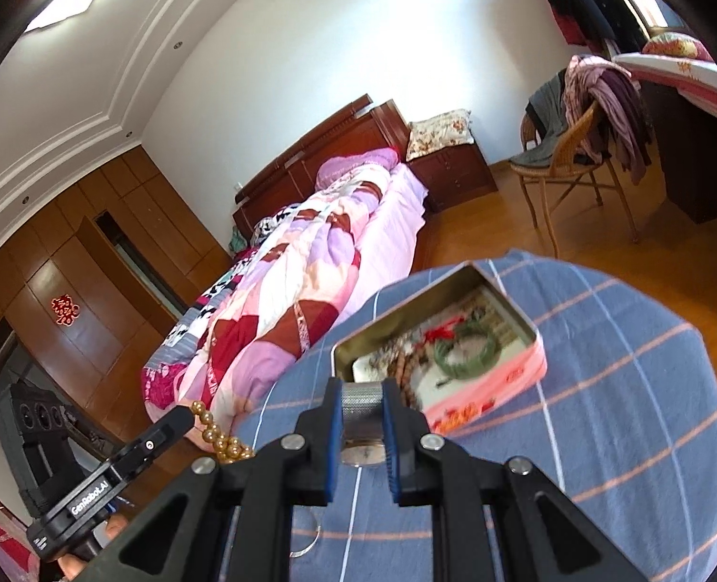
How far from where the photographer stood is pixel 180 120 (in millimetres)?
2428

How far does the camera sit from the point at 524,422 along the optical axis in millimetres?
190

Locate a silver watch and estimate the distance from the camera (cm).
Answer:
(362, 412), 10.6 cm

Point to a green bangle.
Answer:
(466, 355)

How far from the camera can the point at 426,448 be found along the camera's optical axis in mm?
72

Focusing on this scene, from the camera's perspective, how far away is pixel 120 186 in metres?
2.405

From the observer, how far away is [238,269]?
209.8 centimetres

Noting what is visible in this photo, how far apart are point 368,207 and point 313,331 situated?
811 mm

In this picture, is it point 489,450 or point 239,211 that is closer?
point 489,450

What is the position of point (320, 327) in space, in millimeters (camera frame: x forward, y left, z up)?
(762, 101, -95)

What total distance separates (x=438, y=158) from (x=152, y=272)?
2.986 metres

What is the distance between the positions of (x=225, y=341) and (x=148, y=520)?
3.138 feet

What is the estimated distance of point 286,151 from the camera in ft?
7.733

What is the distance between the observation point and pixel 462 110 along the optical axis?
5.698ft

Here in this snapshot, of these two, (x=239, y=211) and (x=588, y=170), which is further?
(x=239, y=211)

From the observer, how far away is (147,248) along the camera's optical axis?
8.522 ft

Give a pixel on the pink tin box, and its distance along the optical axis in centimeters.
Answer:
(485,383), 19.7 centimeters

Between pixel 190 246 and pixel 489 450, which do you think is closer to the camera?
pixel 489 450

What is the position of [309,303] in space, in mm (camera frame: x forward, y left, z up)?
(783, 133, -33)

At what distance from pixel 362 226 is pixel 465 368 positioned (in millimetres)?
1071
